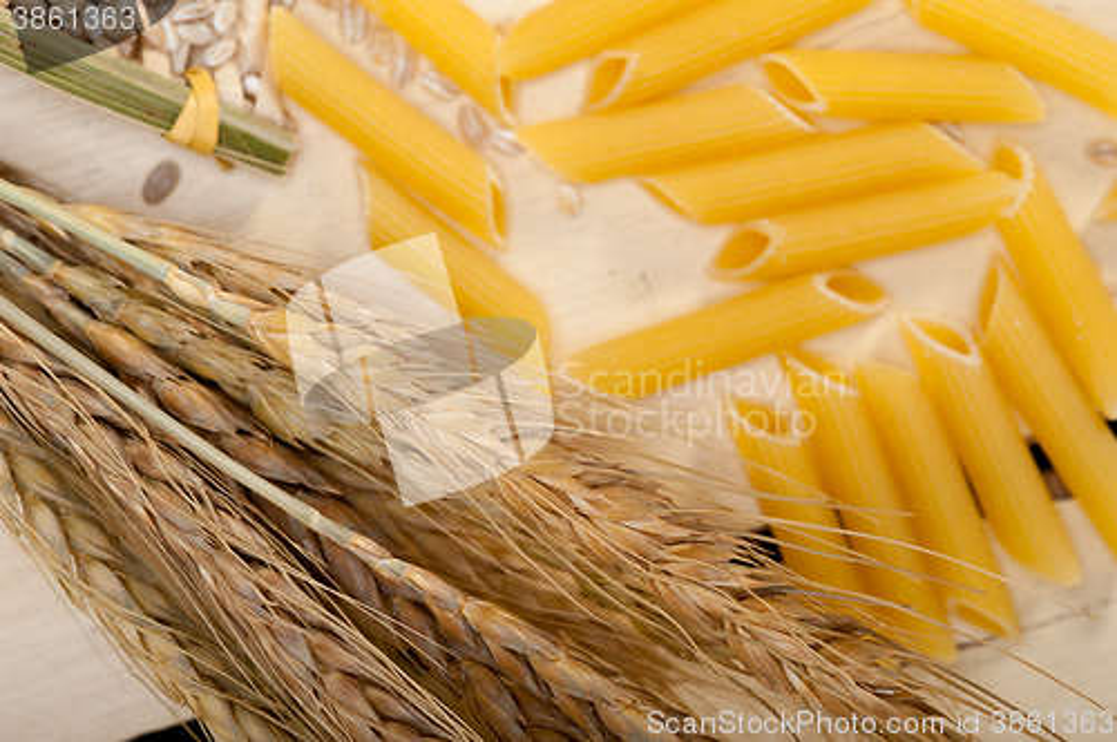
(1) Which lies at the greater depth: the surface at 182,633 or the surface at 682,291? Answer in a sentence.
Solution: The surface at 682,291 is the farther one.
(2) From the camera, how far is the yellow pasta at 814,173 in millimeters? Answer in a sentence.
Solution: Its depth is about 159 mm.
(3) Camera distance of the surface at 698,360 in millimeters? Tell me briefly.
Solution: About 161 mm from the camera.
(4) Please give distance of the yellow pasta at 814,173 from the surface at 182,633. In millimeters, please. Tell me briefly.
Solution: Straight line: 112 mm.
